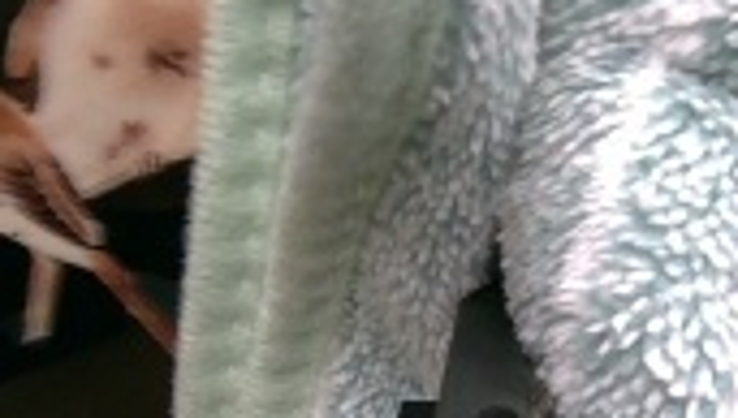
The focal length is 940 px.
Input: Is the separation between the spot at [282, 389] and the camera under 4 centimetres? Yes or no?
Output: no
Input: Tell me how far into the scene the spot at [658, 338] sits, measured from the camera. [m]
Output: Around 0.073 metres.
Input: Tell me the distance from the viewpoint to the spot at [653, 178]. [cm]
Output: 7.9 centimetres, roughly.
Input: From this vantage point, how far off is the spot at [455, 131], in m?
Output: That's 0.088 metres.
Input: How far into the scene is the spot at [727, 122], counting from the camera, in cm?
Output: Maybe 8.1 centimetres.
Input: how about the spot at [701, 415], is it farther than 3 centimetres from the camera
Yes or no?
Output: yes
